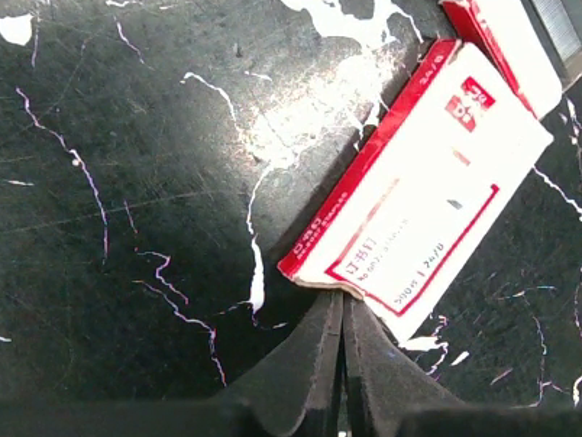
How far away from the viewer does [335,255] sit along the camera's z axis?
0.136m

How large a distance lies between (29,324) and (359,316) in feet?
0.238

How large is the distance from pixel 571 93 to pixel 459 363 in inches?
3.40

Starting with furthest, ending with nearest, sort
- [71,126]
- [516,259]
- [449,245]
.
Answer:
1. [516,259]
2. [449,245]
3. [71,126]

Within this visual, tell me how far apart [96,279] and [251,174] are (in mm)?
42

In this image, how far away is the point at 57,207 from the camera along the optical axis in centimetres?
12.4

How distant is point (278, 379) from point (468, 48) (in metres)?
0.086

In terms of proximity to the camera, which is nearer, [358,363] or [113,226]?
[358,363]

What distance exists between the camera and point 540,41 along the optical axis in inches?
5.72

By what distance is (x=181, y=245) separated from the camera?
0.134 m

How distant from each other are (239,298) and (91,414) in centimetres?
10.8

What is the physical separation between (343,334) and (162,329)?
0.049m

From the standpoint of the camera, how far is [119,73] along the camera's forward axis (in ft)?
0.392

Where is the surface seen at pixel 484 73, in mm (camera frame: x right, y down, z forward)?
(45, -34, 130)

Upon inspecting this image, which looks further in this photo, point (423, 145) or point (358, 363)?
point (423, 145)

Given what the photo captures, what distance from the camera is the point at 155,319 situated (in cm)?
13.7

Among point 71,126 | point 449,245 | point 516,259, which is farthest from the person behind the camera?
point 516,259

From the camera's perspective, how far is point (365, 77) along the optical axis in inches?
5.31

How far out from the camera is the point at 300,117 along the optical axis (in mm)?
133

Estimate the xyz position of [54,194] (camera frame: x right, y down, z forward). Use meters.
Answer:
(-0.049, -0.005, 0.123)

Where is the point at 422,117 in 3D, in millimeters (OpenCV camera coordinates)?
(30, -23, 130)

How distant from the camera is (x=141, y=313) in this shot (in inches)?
5.34

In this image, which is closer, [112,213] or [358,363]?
[358,363]
